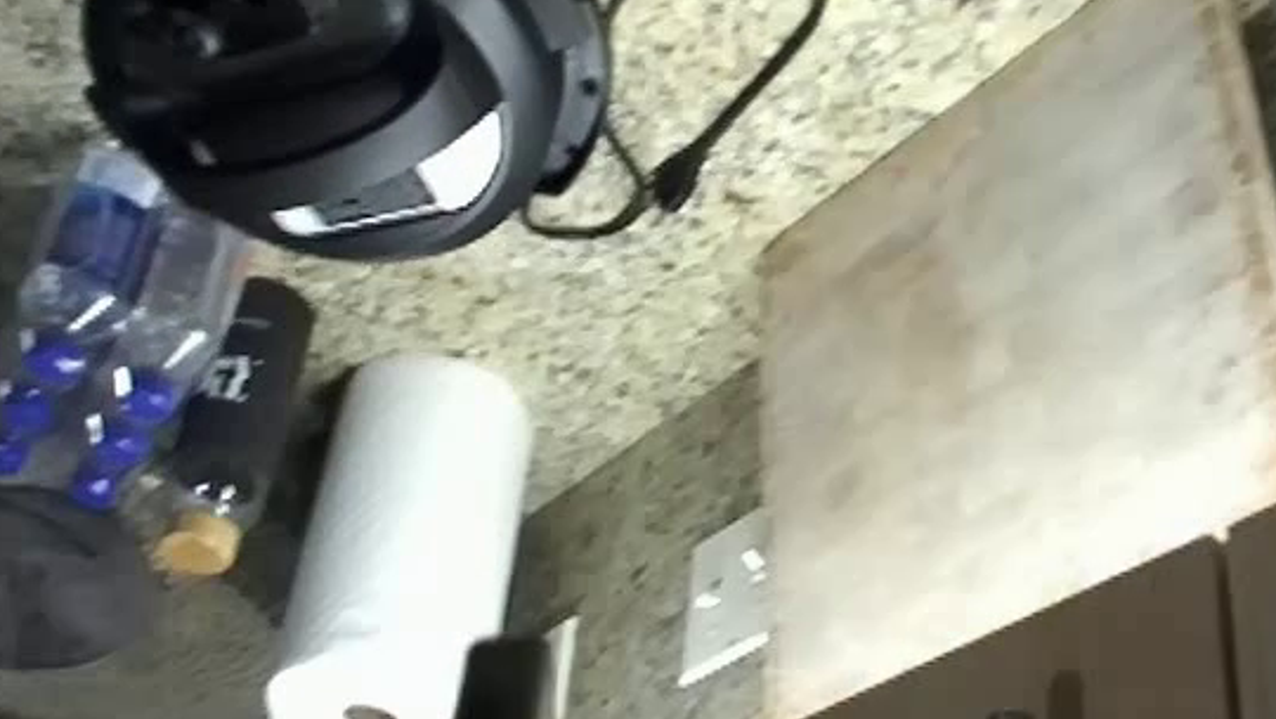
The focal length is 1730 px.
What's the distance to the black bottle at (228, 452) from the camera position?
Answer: About 121.6 cm
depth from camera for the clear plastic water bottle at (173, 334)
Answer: About 113.7 cm
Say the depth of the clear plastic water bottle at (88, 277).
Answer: About 111.7 cm
